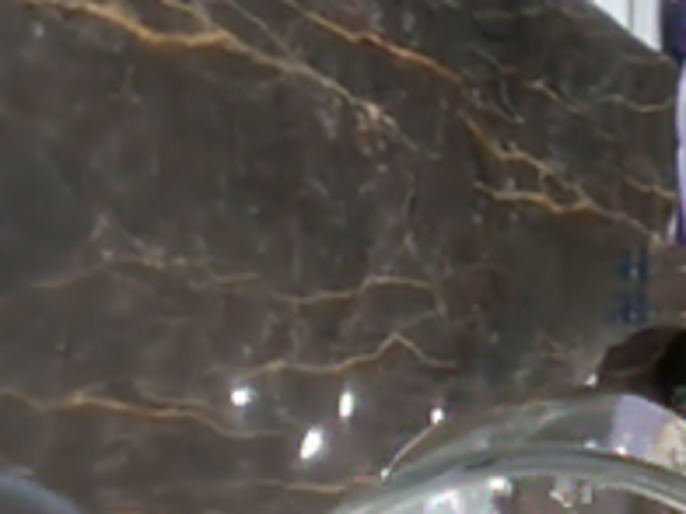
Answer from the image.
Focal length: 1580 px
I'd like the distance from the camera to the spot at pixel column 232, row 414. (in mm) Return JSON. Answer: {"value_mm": 460}
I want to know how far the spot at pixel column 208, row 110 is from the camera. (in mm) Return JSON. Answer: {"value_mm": 459}
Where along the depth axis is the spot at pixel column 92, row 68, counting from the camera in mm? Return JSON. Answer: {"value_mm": 421}
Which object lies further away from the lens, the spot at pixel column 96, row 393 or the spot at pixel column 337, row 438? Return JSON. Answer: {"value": "spot at pixel column 337, row 438"}
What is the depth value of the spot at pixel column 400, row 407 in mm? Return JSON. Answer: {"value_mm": 540}
